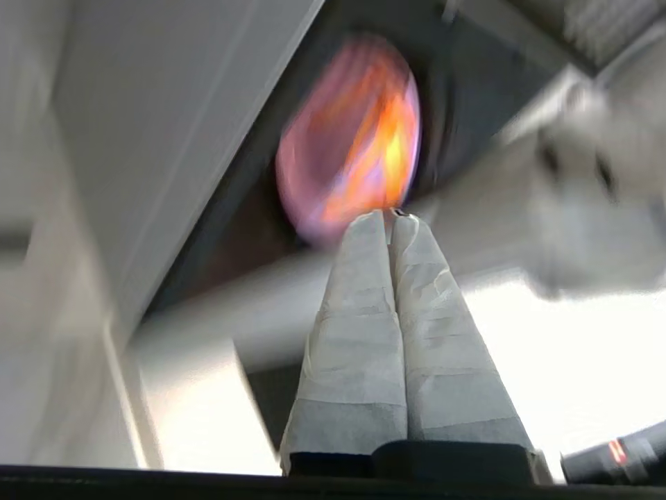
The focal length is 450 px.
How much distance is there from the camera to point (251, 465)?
79.1 cm

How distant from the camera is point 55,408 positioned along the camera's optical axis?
3.332 feet

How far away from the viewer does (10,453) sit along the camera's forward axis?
91.9 centimetres

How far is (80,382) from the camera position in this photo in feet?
3.52

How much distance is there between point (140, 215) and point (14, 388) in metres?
0.90

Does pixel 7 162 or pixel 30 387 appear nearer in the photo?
pixel 7 162

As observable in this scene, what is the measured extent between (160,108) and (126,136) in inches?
2.64

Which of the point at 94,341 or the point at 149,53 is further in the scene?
the point at 94,341

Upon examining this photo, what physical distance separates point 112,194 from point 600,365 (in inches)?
18.75

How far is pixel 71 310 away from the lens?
3.509 ft

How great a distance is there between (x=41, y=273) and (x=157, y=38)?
75.5cm

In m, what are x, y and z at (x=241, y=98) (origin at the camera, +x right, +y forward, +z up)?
(-0.052, 0.254, 0.086)

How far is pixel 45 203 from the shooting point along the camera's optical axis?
2.436 ft

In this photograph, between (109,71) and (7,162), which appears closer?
(109,71)

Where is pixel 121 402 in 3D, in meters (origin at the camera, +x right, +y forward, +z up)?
(-0.516, 1.096, -0.371)

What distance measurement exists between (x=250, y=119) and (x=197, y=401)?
31.28 inches

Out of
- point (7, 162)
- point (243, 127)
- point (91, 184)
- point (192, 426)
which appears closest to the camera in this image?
point (243, 127)

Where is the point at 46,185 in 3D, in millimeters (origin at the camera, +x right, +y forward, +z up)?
(-451, 713, 101)

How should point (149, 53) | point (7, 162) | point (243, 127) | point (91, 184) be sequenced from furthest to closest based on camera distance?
point (7, 162)
point (91, 184)
point (149, 53)
point (243, 127)

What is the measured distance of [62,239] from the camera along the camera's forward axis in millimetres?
839

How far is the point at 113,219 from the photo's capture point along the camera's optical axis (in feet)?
1.33

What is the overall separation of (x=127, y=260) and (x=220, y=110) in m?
0.19

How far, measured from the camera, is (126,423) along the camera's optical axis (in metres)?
1.08
